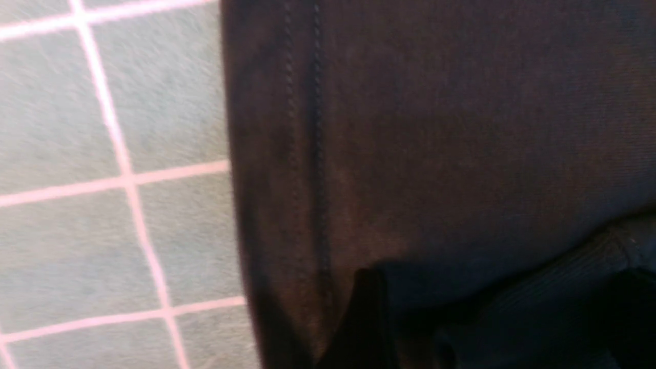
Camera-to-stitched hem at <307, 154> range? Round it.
11 cm
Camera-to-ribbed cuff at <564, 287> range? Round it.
12 cm
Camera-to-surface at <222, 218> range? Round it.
12 cm
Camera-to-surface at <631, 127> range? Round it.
11 cm
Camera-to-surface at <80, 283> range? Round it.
13 cm
